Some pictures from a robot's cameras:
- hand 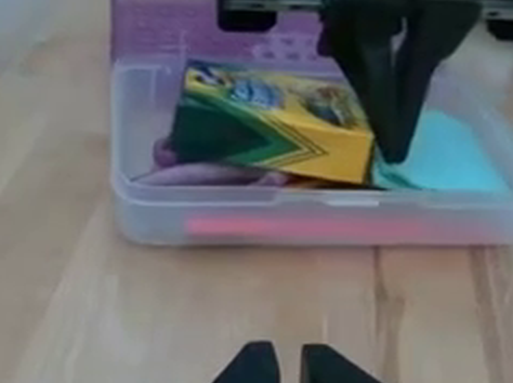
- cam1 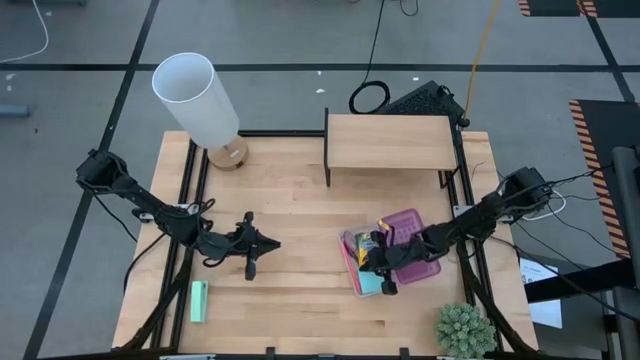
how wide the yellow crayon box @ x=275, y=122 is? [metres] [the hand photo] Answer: ~0.10 m
